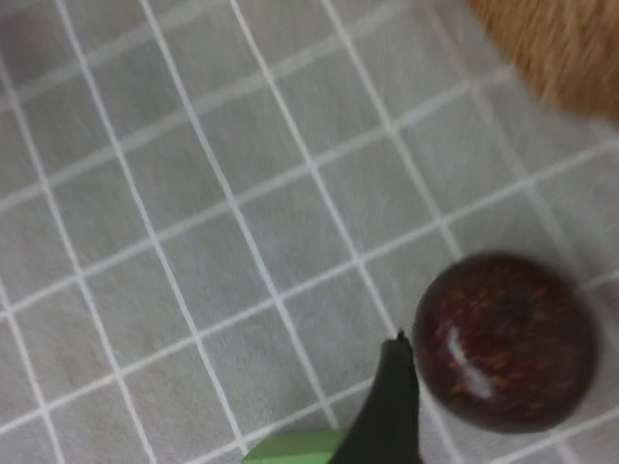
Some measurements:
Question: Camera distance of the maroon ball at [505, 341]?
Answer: about 19.0 cm

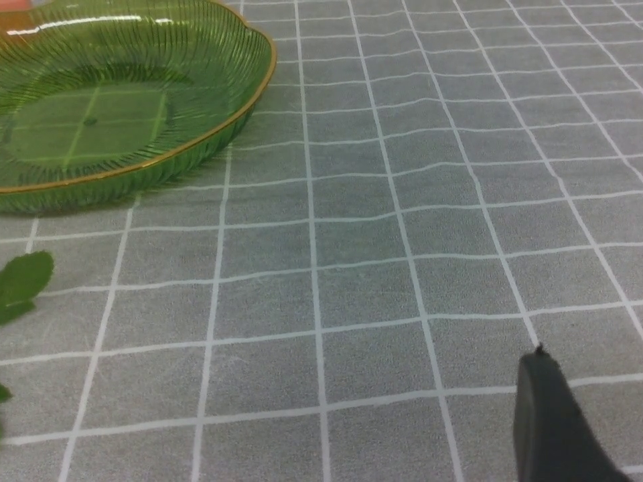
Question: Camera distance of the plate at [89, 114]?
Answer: about 42.3 cm

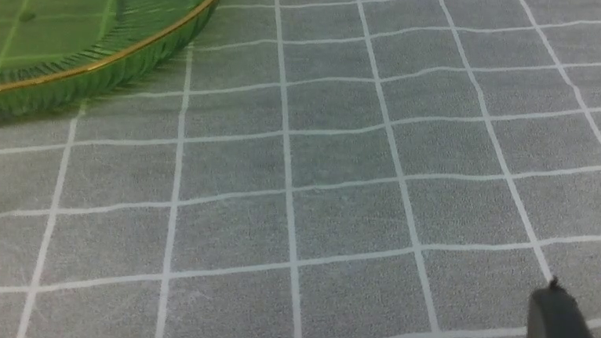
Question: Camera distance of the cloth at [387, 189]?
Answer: about 29.7 cm

